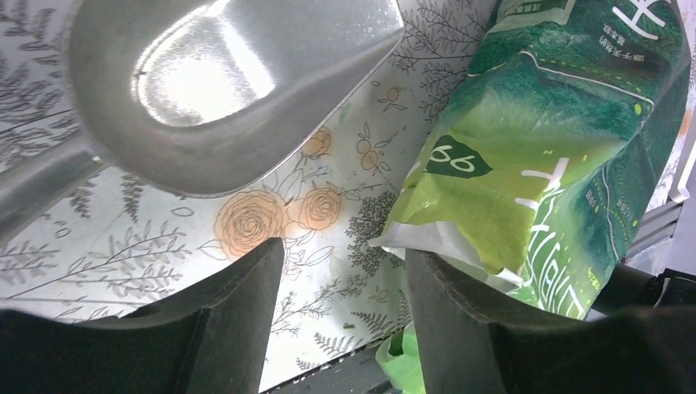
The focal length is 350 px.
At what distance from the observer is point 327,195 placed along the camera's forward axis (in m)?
0.21

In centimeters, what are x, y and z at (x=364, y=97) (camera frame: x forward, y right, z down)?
(20.3, 0.8, -6.0)

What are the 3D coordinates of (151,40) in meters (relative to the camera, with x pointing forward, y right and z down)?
(0.142, -0.081, -0.065)

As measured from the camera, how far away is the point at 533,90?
15.9 cm

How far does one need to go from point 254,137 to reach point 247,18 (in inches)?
2.12

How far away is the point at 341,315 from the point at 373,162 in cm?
10.6

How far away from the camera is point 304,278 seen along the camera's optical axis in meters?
0.21

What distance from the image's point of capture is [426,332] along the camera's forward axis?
0.11 meters

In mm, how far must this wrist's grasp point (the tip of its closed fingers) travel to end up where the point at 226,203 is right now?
69

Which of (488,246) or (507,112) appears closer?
(488,246)

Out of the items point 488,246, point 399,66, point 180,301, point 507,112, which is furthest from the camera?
point 399,66

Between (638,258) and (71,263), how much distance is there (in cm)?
67.5

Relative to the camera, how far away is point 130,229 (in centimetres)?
15.7

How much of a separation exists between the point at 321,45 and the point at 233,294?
14.0cm

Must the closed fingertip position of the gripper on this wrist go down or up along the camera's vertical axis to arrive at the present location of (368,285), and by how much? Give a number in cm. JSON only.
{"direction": "down", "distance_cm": 4.0}

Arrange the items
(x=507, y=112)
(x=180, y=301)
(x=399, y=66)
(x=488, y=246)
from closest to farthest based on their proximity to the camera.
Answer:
(x=180, y=301) < (x=488, y=246) < (x=507, y=112) < (x=399, y=66)

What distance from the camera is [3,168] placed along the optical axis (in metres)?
0.13

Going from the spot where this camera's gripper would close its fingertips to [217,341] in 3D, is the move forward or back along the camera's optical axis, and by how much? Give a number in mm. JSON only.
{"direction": "back", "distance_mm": 73}

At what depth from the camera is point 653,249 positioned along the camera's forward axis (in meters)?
0.55

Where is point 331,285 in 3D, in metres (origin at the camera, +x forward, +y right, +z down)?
(0.228, -0.012, 0.055)

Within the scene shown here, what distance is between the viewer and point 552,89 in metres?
0.16

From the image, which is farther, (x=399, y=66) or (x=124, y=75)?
(x=399, y=66)

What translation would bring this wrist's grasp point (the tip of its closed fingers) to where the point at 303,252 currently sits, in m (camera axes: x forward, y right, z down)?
(0.061, -0.026, 0.012)

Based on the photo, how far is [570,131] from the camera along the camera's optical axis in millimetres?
151

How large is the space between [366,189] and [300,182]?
4.6 cm

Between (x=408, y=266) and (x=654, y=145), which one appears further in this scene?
(x=654, y=145)

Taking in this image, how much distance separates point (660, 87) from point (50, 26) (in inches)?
10.24
